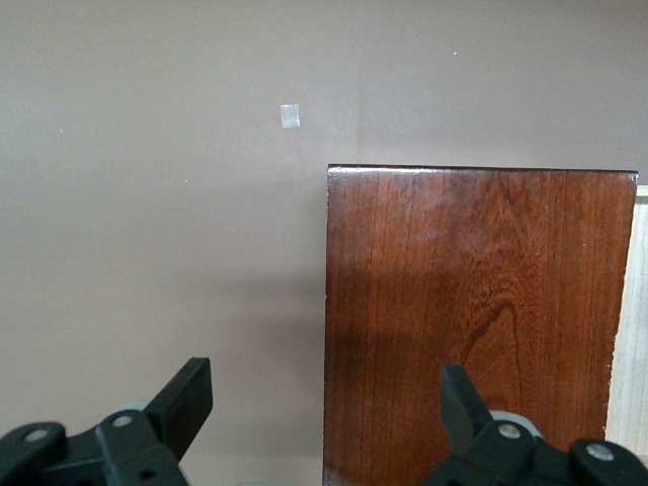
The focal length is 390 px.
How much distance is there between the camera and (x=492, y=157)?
0.519 m

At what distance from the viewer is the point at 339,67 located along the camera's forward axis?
50.6 centimetres

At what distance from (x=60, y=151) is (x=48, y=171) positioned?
3.3cm

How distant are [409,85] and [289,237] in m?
0.255

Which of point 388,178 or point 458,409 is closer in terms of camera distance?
point 458,409

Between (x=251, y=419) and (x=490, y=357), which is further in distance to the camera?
(x=251, y=419)

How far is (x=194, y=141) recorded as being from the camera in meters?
0.522

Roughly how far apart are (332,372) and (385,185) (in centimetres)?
16.9

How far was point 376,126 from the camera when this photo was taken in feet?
1.695

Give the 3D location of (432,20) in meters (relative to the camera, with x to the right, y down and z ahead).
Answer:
(0.135, -0.289, 0.497)

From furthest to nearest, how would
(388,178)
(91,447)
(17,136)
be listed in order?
(17,136)
(388,178)
(91,447)

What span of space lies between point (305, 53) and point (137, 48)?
8.67 inches

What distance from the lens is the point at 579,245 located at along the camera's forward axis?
0.329 meters

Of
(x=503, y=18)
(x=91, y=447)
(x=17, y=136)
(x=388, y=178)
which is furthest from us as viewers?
(x=17, y=136)

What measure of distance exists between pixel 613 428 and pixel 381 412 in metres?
0.306

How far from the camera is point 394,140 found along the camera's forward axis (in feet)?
1.702

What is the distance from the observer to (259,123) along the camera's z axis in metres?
0.517

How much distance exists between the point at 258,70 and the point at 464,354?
1.378 ft

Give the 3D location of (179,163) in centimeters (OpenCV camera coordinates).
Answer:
(-19.9, -11.3, 52.7)

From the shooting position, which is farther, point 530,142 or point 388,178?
point 530,142

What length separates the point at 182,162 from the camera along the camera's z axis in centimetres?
52.7

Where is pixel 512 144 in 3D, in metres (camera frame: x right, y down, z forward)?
(0.246, -0.136, 0.516)

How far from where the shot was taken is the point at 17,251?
550mm
